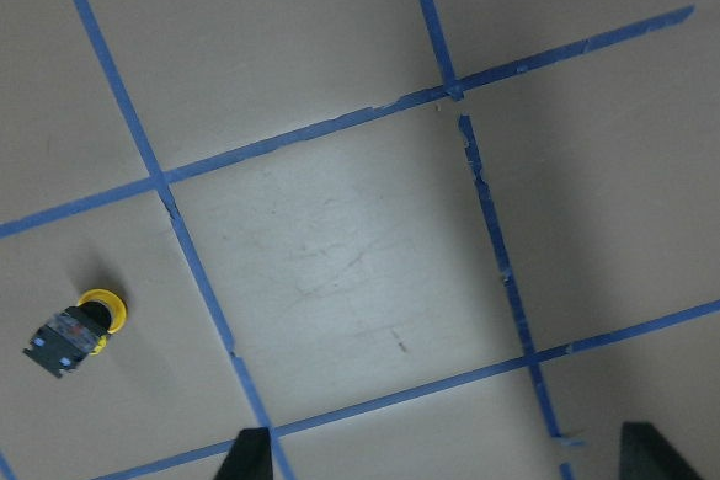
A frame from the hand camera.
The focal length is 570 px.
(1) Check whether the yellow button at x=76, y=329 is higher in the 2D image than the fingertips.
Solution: Yes.
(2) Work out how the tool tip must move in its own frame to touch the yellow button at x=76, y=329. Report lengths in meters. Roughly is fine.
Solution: 0.25 meters left / 0.04 meters down / 0.25 meters forward.
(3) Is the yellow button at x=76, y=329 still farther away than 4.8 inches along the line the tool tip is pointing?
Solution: Yes.
